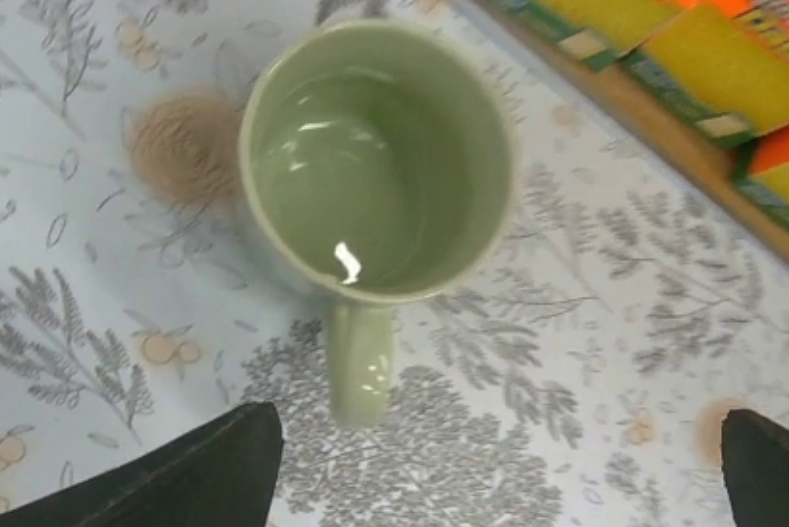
Question: Which direction in the image, down or up, should the green mug be moved toward the handle?
Answer: down

Question: Please say whether the handle is narrow enough for gripper fingers that open to 0.01 meters.
Answer: No.

